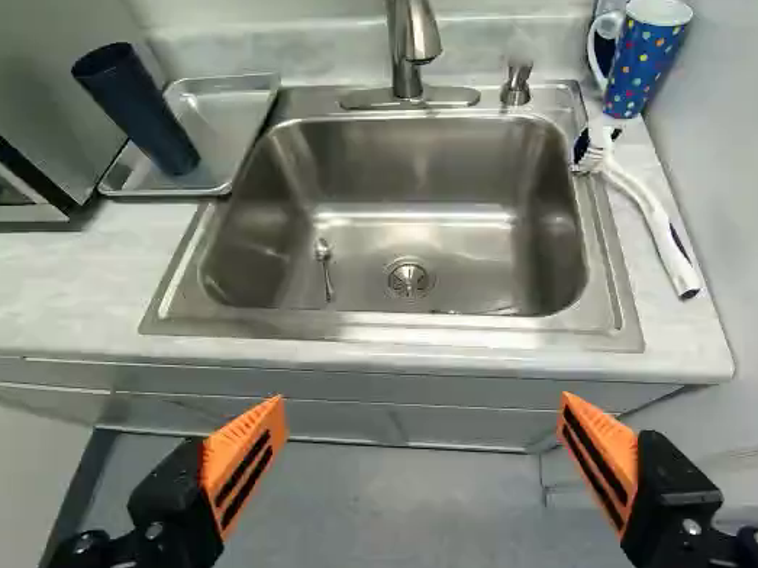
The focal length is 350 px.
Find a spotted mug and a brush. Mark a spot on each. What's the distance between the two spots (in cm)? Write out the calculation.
Spotted mug: pixel (647, 58), depth ≈ 49.1 cm
Brush: pixel (652, 226), depth ≈ 45.7 cm
Offset across the image ≈ 25.6 cm
Depth offset = 49.1 - 45.7 = 3.4 cm
Straight-line distance = √(offset across the image² + depth offset²) = √(25.6² + 3.4²) = 25.8 cm
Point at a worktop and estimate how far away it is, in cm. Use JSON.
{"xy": [31, 281], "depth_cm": 50.2}
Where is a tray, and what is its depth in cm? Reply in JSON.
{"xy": [244, 92], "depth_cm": 68.6}
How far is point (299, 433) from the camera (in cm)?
108.4
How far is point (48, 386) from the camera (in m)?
0.639
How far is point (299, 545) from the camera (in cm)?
106.6
